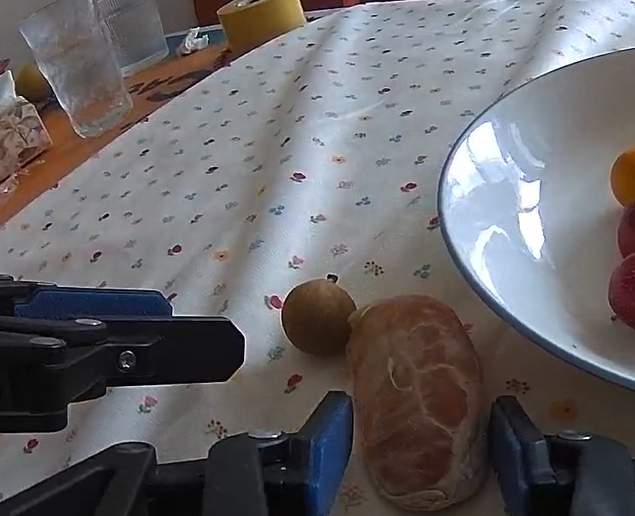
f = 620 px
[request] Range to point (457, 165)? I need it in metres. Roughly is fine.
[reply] That's 0.21 m.
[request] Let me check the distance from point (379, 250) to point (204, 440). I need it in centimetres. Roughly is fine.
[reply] roughly 10 cm
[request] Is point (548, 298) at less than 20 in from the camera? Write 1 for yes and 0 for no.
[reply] 1
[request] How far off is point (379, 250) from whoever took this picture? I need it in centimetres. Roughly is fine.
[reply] 25 cm, roughly.
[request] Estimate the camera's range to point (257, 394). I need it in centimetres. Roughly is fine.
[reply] 21 cm from the camera.
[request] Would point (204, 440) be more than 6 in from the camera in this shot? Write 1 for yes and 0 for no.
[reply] 1
